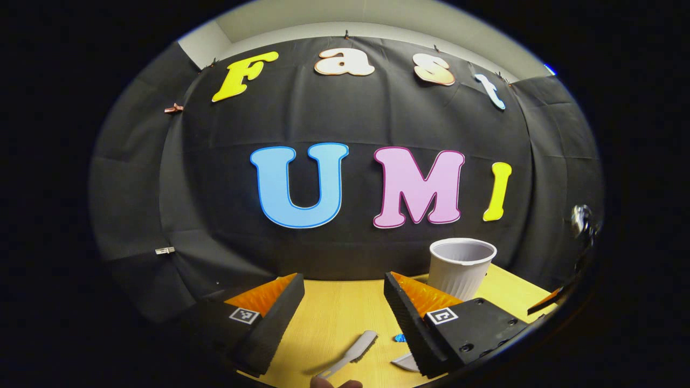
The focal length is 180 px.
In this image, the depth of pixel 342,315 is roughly 45.5cm.
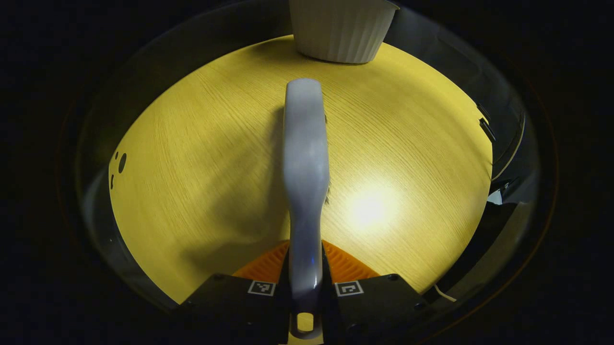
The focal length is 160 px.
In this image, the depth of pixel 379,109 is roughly 18.9cm.
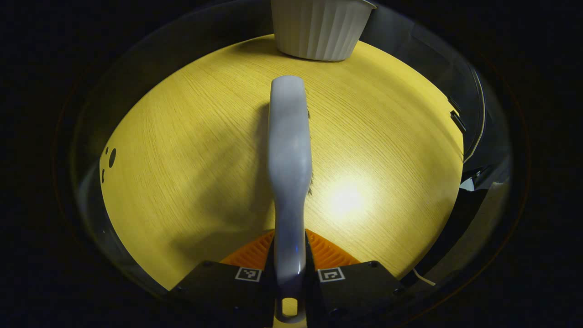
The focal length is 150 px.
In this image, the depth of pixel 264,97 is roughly 19.3cm.
